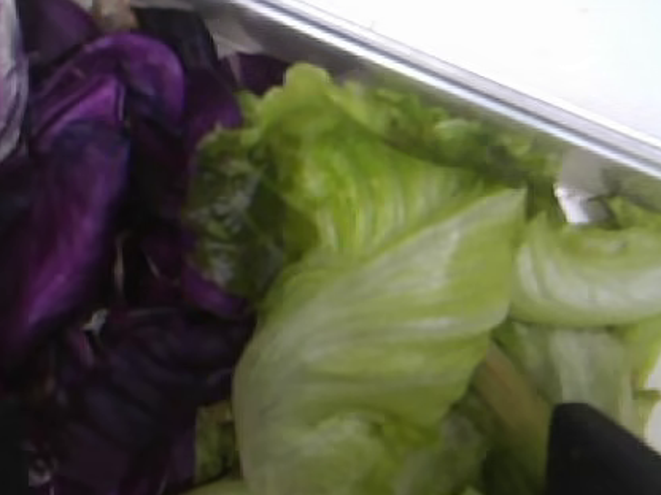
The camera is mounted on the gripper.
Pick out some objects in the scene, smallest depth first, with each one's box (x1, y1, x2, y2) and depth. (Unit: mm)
- green lettuce leaf: [184, 65, 561, 300], 140 mm
- green lettuce leaf: [496, 320, 637, 428], 156 mm
- green lettuce leaf: [194, 401, 238, 484], 174 mm

